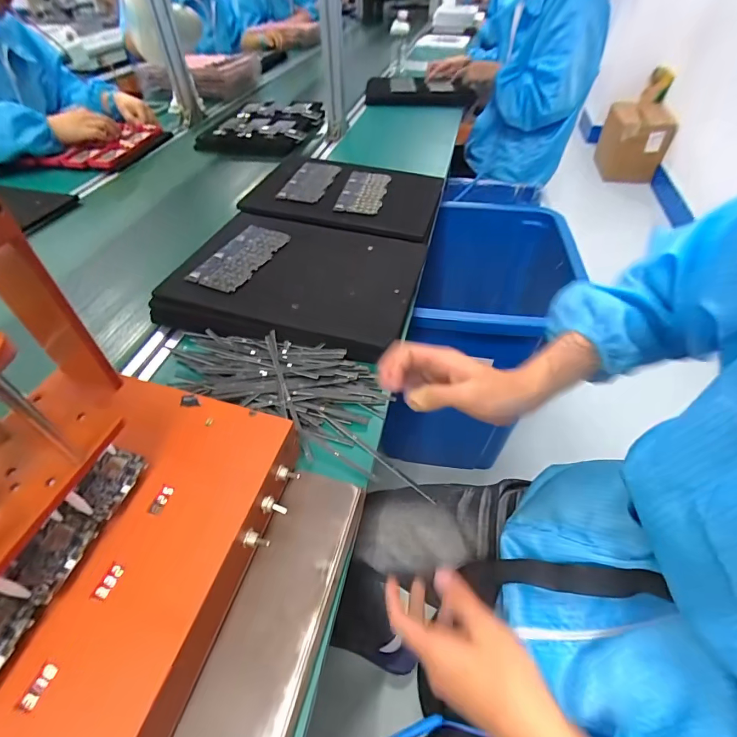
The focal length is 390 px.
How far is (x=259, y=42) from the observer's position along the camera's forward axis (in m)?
1.33

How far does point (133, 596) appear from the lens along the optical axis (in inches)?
10.77

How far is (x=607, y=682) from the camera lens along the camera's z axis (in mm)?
290

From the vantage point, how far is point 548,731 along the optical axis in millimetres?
246

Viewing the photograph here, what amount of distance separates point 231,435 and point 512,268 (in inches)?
34.34

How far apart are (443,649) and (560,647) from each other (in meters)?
0.11

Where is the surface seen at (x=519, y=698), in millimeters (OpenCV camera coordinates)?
(100, 219, 260)

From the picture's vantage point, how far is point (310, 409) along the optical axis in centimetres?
44.1

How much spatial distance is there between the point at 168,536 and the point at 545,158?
1470 millimetres

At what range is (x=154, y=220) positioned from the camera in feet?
2.72

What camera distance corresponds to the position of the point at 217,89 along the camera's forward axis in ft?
3.63

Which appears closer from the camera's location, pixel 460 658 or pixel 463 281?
pixel 460 658

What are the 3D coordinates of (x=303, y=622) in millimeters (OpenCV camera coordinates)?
(-51, 200, 310)

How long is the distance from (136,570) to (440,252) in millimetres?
931

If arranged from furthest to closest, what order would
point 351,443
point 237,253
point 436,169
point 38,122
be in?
point 436,169, point 38,122, point 237,253, point 351,443

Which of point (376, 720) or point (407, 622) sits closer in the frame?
point (407, 622)

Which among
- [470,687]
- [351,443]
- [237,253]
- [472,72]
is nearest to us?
[470,687]

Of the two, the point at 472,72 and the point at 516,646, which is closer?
the point at 516,646

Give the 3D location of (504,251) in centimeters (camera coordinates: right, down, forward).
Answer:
(34.2, -29.3, 98.7)

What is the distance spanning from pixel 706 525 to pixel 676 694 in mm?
141

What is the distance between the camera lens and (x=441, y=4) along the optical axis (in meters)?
1.95

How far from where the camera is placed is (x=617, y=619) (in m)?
0.32

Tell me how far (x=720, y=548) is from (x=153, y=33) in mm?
1266
